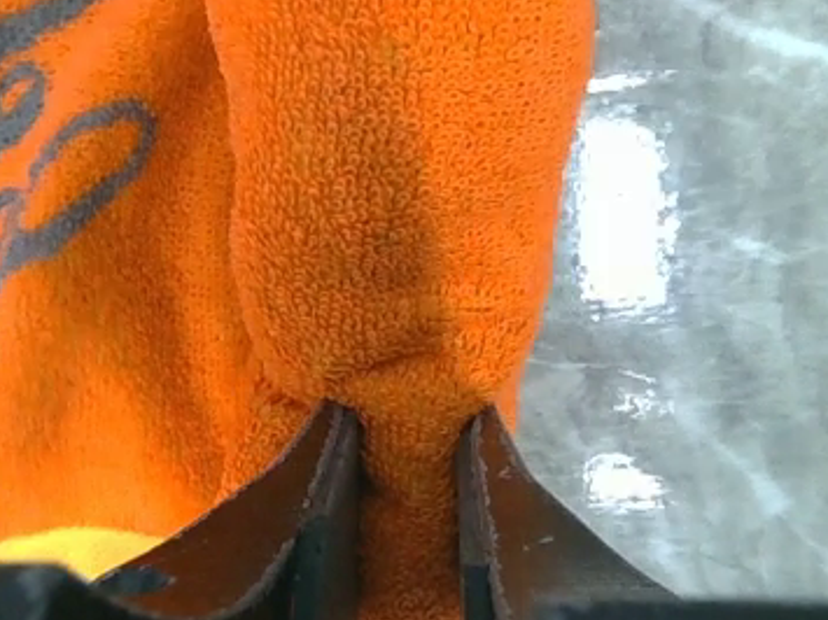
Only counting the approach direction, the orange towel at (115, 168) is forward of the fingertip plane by 0.028 m.
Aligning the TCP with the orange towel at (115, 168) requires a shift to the left.
